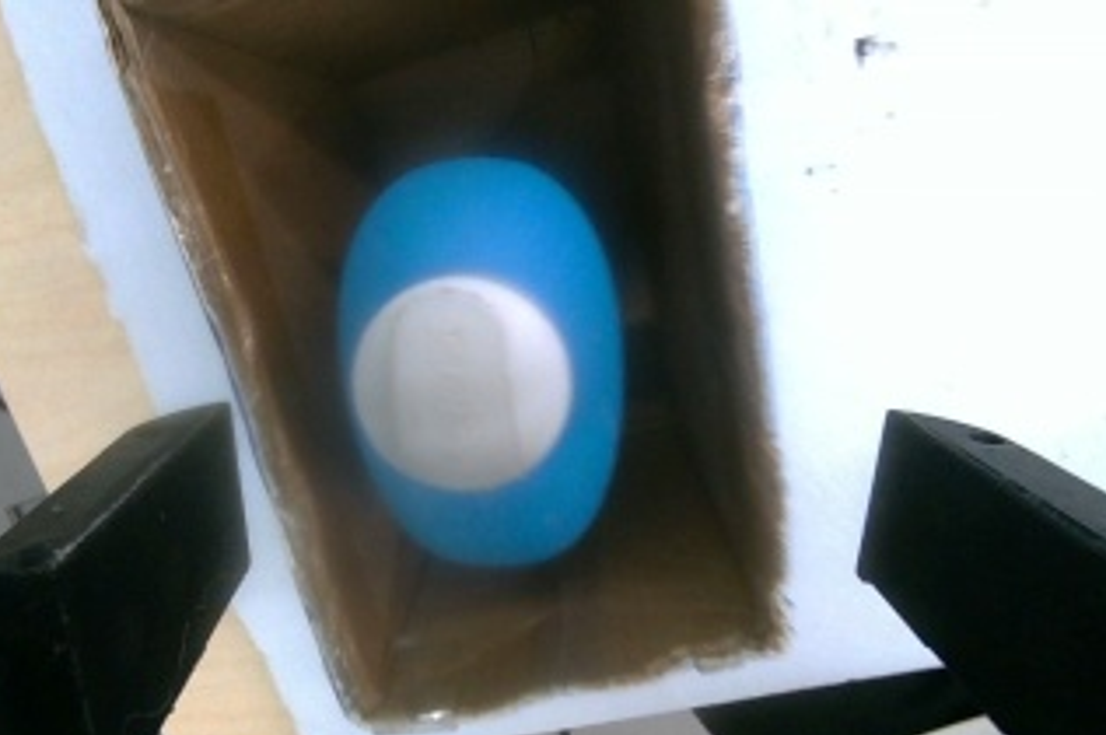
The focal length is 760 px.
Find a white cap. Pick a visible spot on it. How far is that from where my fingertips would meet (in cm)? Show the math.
Where the fingertips would meet: pixel (541, 471), depth: about 11.4 cm
White cap: pixel (463, 376), depth: about 11.2 cm
Ahead = object depth - fingertip depth = 11.2 - 11.4 = -0.2 cm
Right of the fingertips: about -1.1 cm
Down from the fingertips: about -1.4 cm
Total distance = sqrt(ahead^2 + right^2 + down^2) = sqrt((-0.2)^2 + (-1.1)^2 + (-1.4)^2) = 1.8 cm
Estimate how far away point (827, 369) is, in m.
0.30
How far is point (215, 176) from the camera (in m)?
0.15
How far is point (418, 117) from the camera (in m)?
0.28
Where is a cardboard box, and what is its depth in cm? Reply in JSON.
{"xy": [299, 96], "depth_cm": 21.5}
